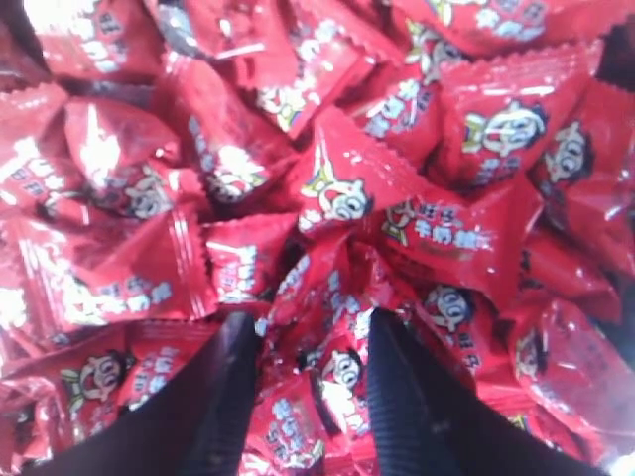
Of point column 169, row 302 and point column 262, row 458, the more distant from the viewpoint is point column 262, row 458.
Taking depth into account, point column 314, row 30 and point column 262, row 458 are 0.107 meters apart.
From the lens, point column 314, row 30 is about 0.096 meters away.
